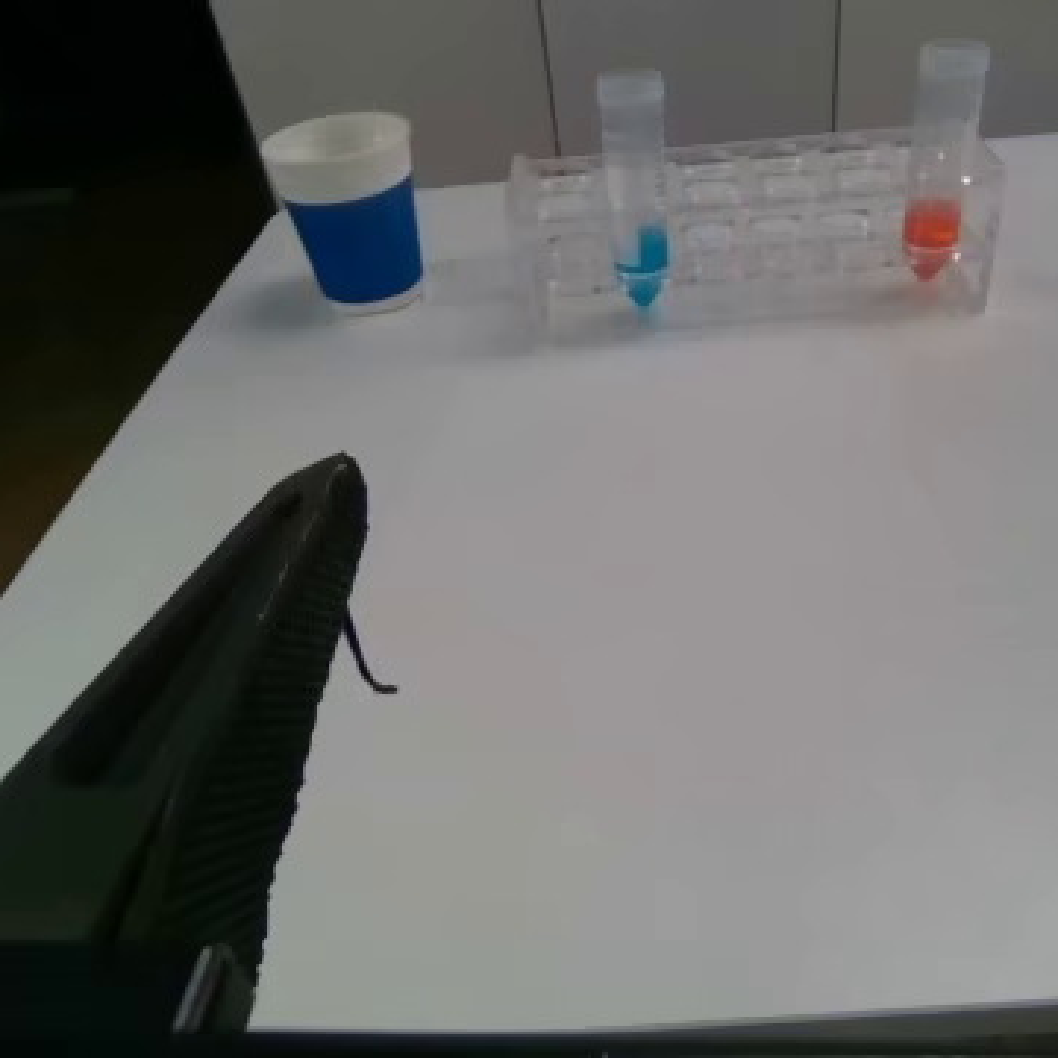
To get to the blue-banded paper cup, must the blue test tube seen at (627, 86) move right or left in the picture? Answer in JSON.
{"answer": "left"}
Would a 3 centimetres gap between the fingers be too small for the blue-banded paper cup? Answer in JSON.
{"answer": true}
